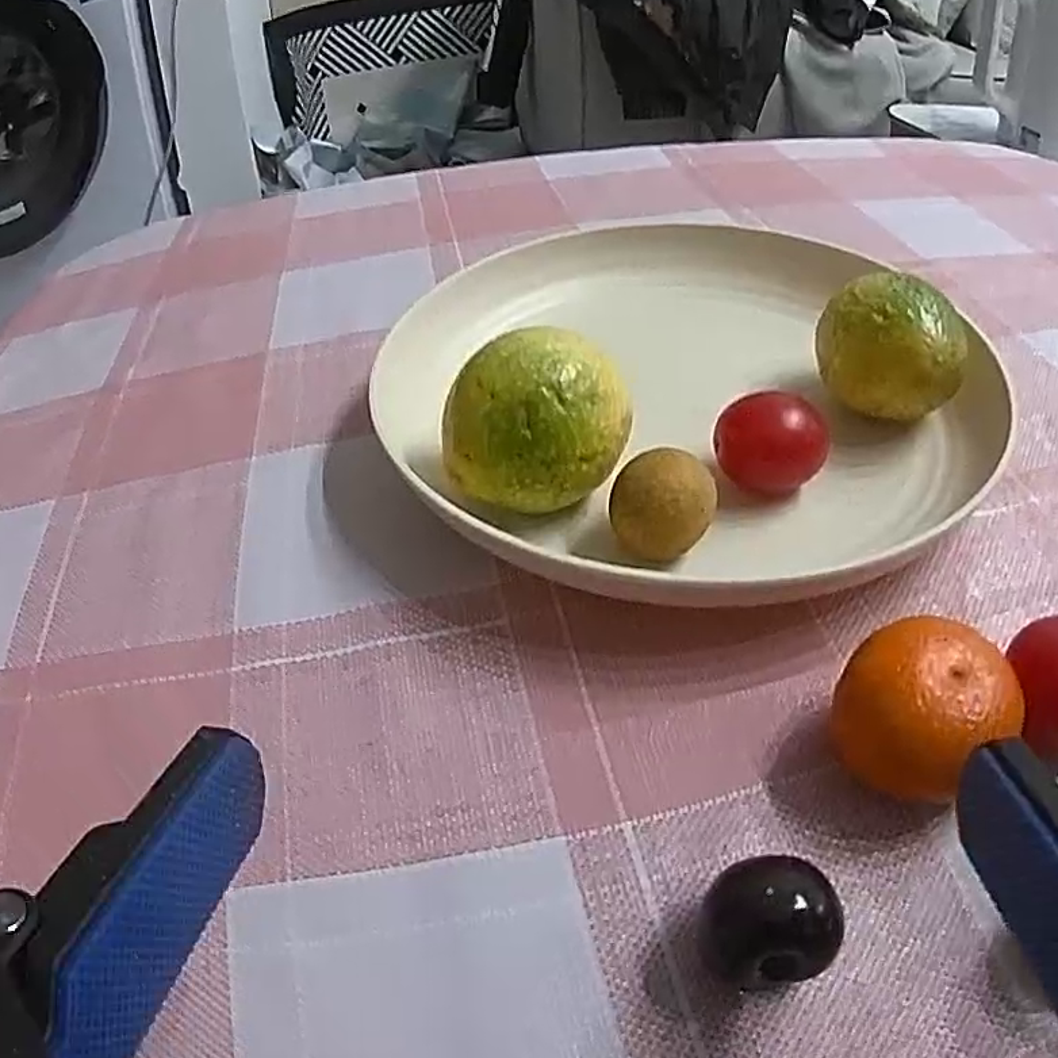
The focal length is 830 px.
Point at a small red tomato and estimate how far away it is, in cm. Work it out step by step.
Position in the image: (770, 443)
Edge pixels: (713, 445), (830, 445)
Size in the image = 830 - 713 = 117 px
True size ≈ 3.2 cm
Distance from the camera = focal length · true size / size in the image = 830 · 3.2 / 117 = 22.7 cm
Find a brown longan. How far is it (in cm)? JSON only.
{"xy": [662, 503], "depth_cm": 19.7}
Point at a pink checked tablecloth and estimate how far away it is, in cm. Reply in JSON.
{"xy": [416, 677], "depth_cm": 19.0}
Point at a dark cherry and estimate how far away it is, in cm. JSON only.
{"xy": [770, 923], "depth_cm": 12.4}
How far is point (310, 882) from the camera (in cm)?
14.8
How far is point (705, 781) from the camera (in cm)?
16.7
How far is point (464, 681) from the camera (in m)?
0.189
